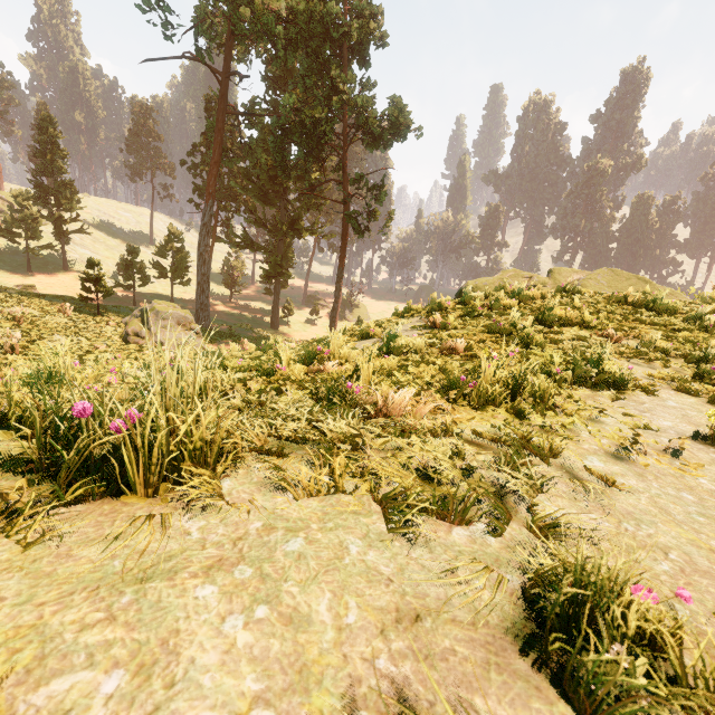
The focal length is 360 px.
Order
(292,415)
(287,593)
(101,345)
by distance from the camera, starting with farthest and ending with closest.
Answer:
(101,345), (292,415), (287,593)

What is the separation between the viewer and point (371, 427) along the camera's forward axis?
204 cm

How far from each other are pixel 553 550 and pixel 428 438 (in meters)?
1.02

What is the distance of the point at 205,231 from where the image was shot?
30406 millimetres

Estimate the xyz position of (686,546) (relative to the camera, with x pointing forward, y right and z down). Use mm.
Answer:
(1330, 1224, 705)

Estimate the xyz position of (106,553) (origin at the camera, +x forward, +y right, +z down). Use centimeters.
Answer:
(84, -59, 46)

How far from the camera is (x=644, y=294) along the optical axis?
9766 mm

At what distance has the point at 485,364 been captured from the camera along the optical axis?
302cm

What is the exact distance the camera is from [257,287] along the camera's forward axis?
74000 mm

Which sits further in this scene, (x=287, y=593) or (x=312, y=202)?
(x=312, y=202)

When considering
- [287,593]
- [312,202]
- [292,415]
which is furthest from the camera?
[312,202]

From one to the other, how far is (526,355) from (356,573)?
457cm

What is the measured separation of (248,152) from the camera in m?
33.1

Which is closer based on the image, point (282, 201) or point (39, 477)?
point (39, 477)

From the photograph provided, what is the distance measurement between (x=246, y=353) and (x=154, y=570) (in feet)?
34.2

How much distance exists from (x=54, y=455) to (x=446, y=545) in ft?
4.37

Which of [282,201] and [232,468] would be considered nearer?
[232,468]

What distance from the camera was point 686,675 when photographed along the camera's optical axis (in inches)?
26.9

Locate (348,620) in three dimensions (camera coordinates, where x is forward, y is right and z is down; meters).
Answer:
(0.75, -0.02, 0.55)

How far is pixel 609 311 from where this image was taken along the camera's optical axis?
7750mm

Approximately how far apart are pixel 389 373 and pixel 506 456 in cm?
208

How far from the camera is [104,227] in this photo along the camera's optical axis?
67.7m

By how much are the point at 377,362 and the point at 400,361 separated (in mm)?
597
